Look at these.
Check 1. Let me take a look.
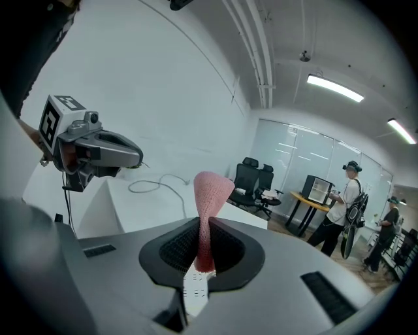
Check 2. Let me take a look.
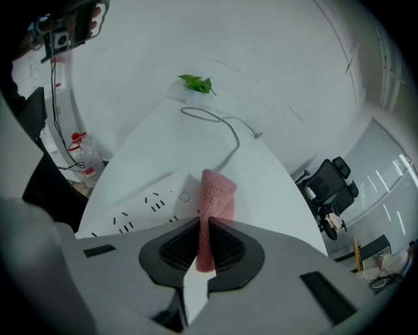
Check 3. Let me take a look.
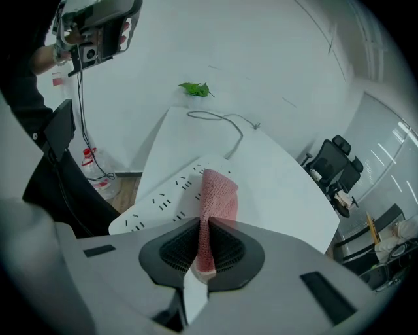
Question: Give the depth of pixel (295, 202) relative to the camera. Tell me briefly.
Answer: Pixel (295, 202) lies at roughly 20.5 cm from the camera.

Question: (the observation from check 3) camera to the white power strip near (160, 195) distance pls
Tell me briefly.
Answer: The camera is separated from the white power strip near (160, 195) by 12.5 cm.

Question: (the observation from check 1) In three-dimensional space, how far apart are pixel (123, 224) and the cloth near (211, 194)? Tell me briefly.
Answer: The Euclidean distance from pixel (123, 224) to the cloth near (211, 194) measures 38.9 cm.

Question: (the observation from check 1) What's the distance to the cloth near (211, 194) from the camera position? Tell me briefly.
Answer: From the lens, the cloth near (211, 194) is about 11.2 cm away.

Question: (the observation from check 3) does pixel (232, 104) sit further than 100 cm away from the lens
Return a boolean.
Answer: False

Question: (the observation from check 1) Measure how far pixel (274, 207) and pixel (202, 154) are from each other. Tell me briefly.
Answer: The distance separating pixel (274, 207) and pixel (202, 154) is roughly 257.0 cm.

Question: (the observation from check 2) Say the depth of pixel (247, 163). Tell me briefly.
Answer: From the lens, pixel (247, 163) is about 29.7 cm away.

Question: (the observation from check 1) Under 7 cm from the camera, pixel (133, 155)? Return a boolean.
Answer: False

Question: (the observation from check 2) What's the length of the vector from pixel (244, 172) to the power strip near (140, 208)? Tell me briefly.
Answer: The segment joining pixel (244, 172) and the power strip near (140, 208) has a length of 24.2 cm.

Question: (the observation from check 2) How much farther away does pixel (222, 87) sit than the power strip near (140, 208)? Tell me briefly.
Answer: Depth-wise, pixel (222, 87) exceeds the power strip near (140, 208) by 43.3 cm.

